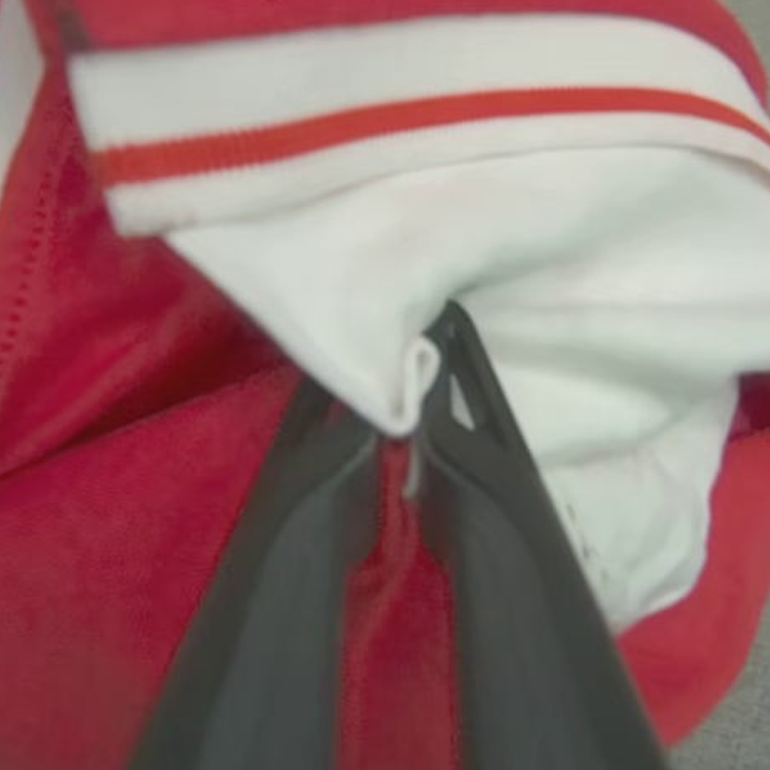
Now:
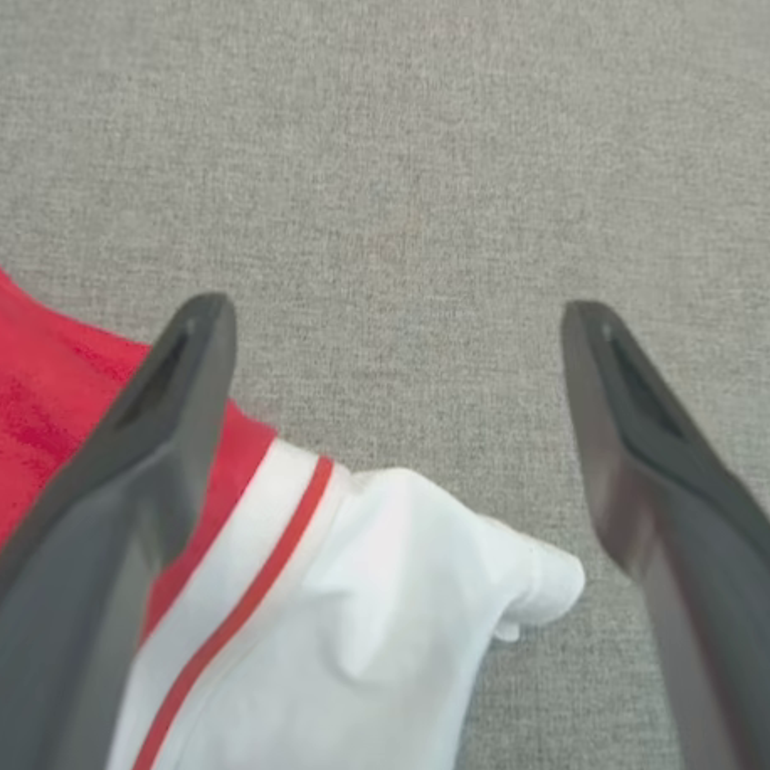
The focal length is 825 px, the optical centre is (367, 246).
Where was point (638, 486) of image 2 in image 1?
on the gripper
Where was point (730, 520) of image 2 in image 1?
on the gripper
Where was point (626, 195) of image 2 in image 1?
out of view
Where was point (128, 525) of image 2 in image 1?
on the gripper
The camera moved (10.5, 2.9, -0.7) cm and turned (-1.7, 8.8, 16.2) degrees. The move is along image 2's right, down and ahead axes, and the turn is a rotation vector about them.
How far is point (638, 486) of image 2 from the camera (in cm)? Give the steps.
In image 1: it moves with the camera, so can't triangulate
Estimated depth ~ 8.2 cm
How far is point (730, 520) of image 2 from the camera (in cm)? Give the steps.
In image 1: it moves with the camera, so can't triangulate
Estimated depth ~ 7.6 cm
